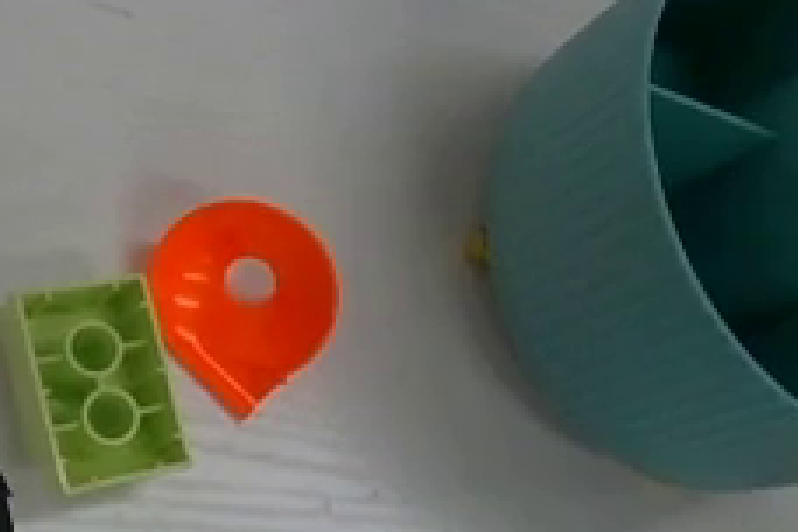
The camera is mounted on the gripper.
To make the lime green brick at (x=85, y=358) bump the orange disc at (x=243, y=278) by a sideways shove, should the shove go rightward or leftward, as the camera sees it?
Rightward
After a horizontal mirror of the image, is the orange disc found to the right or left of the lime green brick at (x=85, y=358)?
Left
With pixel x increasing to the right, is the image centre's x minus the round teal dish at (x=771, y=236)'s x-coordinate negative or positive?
Negative
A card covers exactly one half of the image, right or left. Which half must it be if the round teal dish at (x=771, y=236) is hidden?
Right
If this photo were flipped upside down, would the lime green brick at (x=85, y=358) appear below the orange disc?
No
